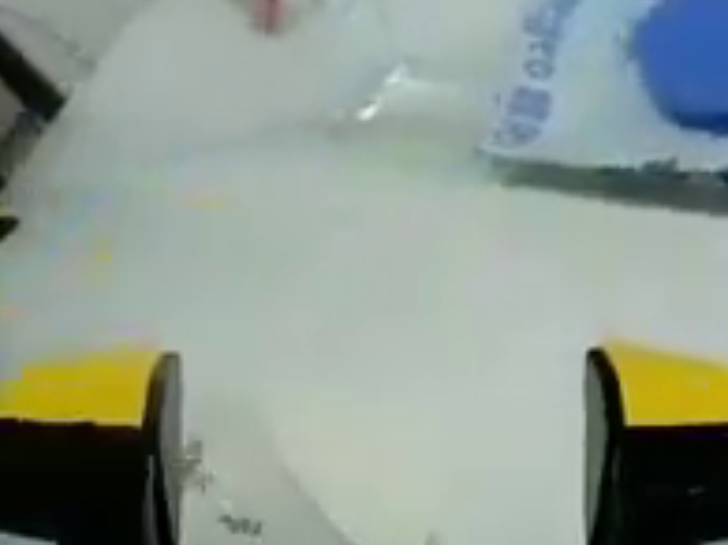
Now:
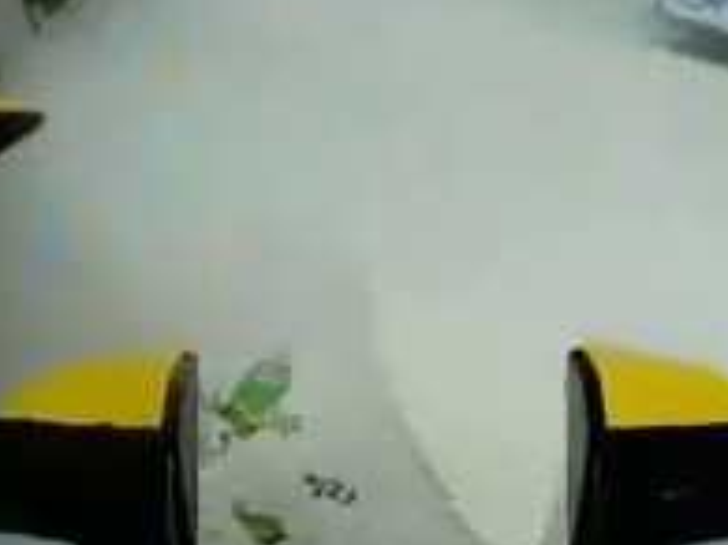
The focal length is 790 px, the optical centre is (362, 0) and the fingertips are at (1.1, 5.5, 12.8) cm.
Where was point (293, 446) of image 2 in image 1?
[209, 496]
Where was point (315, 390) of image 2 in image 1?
[224, 461]
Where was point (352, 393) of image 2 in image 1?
[248, 452]
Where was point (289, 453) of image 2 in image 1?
[207, 501]
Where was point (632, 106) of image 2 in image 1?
[468, 234]
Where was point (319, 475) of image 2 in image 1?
[231, 516]
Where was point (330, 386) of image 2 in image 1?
[237, 459]
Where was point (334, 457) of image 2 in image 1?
[243, 503]
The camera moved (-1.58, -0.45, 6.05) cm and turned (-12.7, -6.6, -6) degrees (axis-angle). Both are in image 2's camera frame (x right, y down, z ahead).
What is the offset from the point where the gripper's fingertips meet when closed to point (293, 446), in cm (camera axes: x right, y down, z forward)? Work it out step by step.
Match in image 1: (209, 496)
Lens distortion: too large to triangulate
Depth by eye: about 14.1 cm
Right of the camera: about -1.4 cm
Down from the camera: about 9.0 cm
From the fingertips = (right, down, depth) - fingertips = (-1.4, 9.0, 14.1) - (1.1, 5.5, 12.8) = (-2.5, 3.5, 1.3) cm
Between the fingers? no
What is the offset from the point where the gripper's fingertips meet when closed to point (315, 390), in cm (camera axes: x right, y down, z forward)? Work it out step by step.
Match in image 1: (224, 461)
Lens distortion: too large to triangulate
Depth by eye: about 14.7 cm
Right of the camera: about -1.0 cm
Down from the camera: about 8.0 cm
From the fingertips = (right, down, depth) - fingertips = (-1.0, 8.0, 14.7) - (1.1, 5.5, 12.8) = (-2.1, 2.5, 1.9) cm
Between the fingers? no
